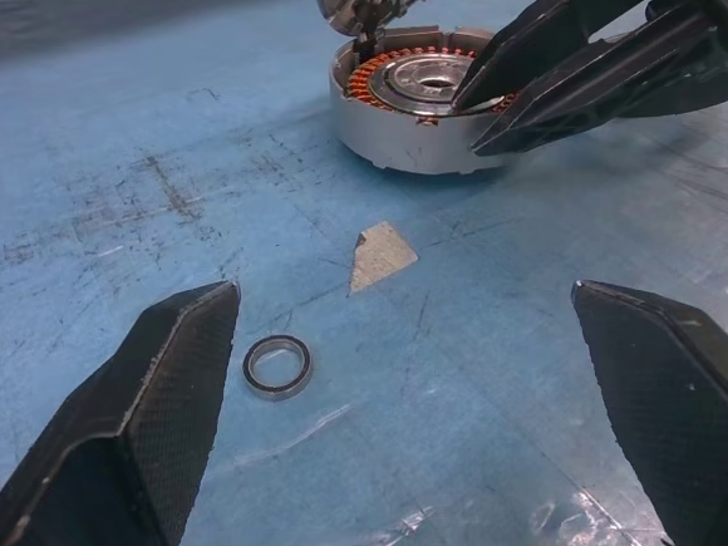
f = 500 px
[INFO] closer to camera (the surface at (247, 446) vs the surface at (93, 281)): surface at (247, 446)
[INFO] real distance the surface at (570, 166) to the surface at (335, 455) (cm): 16.2
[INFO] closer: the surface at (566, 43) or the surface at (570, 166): surface at (566, 43)
